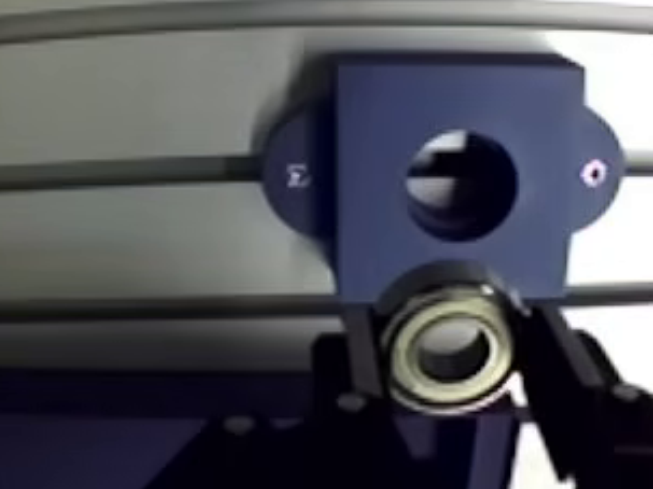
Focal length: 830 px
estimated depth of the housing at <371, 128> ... 239 mm
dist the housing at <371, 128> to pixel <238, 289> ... 78 mm
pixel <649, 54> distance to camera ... 258 mm
